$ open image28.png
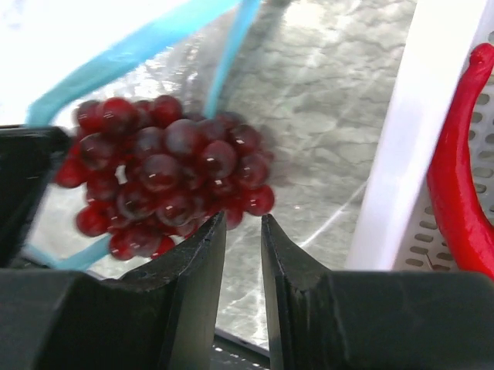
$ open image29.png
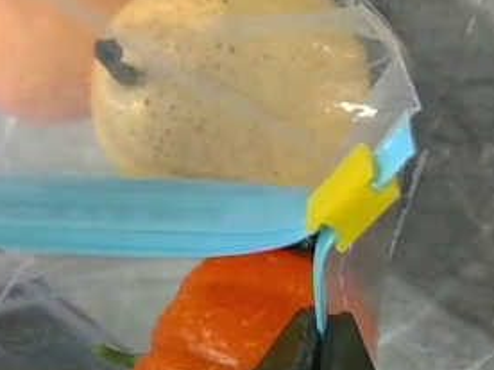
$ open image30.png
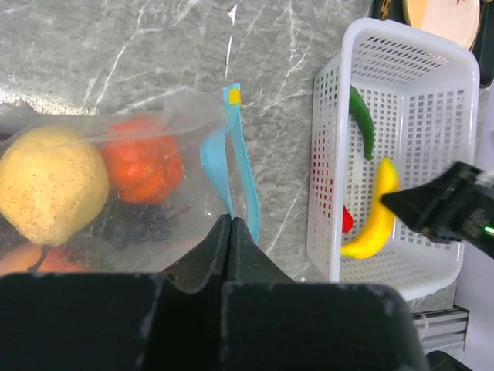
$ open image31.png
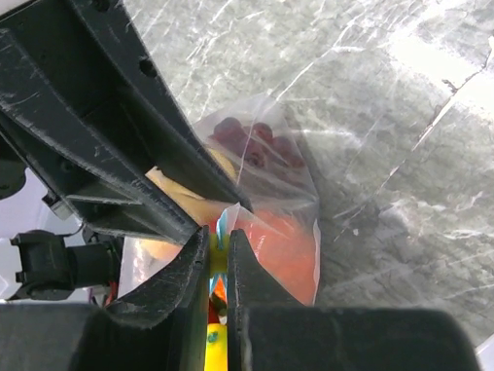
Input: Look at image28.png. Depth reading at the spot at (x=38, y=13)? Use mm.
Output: 216
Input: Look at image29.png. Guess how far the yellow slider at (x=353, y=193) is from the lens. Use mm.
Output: 120
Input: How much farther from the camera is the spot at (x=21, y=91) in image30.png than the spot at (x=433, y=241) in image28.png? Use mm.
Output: 108
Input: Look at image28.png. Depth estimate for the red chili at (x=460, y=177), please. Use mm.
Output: 154
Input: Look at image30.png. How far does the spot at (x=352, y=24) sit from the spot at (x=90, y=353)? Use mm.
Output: 384
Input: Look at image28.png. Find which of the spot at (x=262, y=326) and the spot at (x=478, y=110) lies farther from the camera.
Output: spot at (x=262, y=326)
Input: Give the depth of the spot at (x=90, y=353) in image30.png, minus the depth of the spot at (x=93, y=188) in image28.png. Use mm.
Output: -137
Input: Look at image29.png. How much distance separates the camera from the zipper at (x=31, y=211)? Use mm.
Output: 125
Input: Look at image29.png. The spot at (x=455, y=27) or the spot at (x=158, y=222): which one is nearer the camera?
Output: spot at (x=158, y=222)
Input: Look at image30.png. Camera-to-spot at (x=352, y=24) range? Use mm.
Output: 331
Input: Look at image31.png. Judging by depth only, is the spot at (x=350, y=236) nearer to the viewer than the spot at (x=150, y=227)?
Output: No.
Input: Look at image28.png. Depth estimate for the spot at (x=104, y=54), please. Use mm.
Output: 145
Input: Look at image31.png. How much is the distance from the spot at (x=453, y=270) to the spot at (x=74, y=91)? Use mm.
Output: 254
